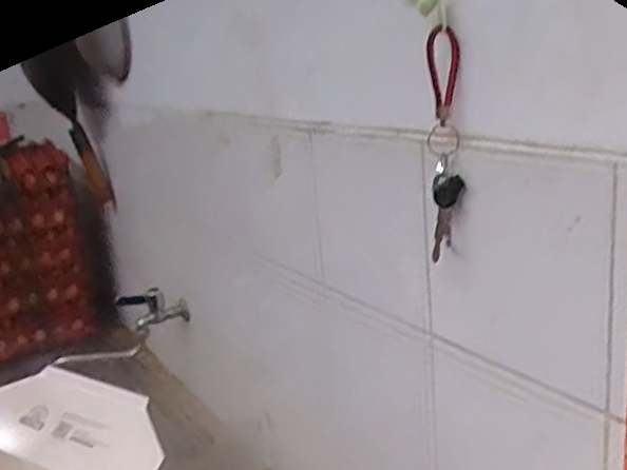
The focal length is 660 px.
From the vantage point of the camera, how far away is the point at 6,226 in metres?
1.472

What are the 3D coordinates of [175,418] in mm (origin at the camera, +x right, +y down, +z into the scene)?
(-272, 364, 1310)

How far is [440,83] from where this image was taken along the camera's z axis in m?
0.564

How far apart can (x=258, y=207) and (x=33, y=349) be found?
0.758 meters

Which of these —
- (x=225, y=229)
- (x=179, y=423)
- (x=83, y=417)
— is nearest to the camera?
(x=83, y=417)

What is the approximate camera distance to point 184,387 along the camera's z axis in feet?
4.475

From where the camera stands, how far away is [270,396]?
4.498ft

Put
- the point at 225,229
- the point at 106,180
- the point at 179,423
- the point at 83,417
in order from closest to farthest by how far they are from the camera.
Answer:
the point at 83,417 → the point at 225,229 → the point at 179,423 → the point at 106,180

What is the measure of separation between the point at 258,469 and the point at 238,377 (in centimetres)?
31.7

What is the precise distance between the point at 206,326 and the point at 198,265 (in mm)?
160

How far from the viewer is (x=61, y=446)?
839 millimetres

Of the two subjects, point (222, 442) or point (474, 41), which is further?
point (222, 442)

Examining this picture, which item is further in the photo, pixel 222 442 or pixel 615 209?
pixel 222 442

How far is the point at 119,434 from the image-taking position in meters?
0.830

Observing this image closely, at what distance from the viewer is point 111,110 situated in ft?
4.335

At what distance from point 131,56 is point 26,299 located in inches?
28.20

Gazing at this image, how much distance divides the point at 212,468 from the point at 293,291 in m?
0.377

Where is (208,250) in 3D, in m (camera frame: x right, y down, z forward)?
(-0.191, 0.028, 1.204)

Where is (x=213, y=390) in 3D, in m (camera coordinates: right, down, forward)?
(-0.207, 0.324, 1.378)

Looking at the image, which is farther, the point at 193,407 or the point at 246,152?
the point at 193,407

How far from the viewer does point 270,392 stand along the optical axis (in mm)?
1372

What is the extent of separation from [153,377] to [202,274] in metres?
0.265

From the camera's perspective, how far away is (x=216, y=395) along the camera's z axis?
4.527 feet
